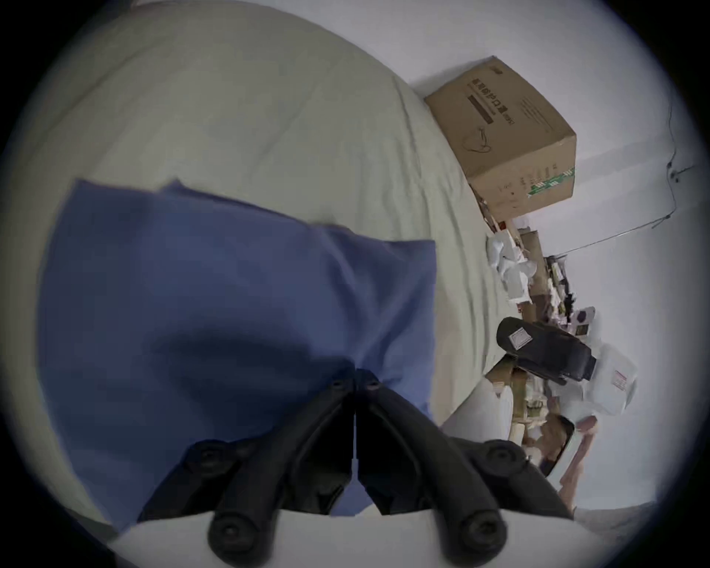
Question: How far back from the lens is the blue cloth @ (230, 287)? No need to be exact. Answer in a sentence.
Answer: Seen from the camera, the blue cloth @ (230, 287) lies at a depth of 4 in.

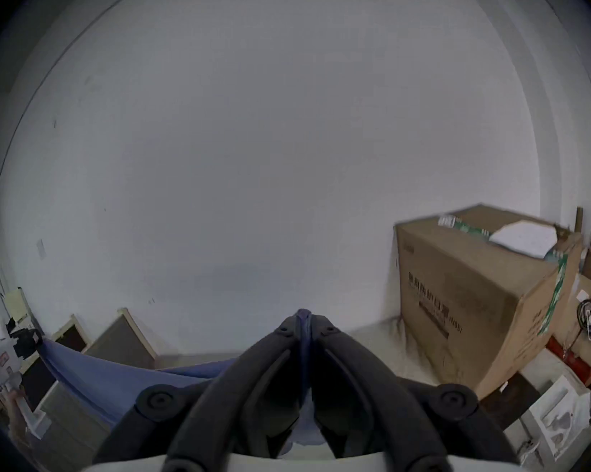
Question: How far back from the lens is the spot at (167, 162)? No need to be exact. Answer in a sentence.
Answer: Seen from the camera, the spot at (167, 162) lies at a depth of 28 in.

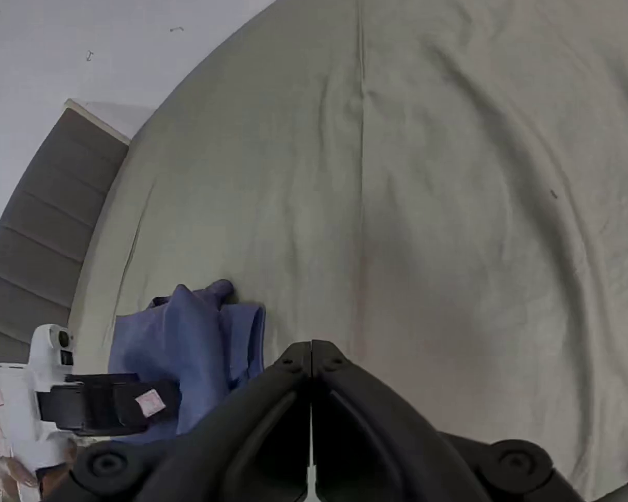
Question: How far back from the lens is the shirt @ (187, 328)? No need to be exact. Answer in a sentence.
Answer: Seen from the camera, the shirt @ (187, 328) lies at a depth of 9 in.

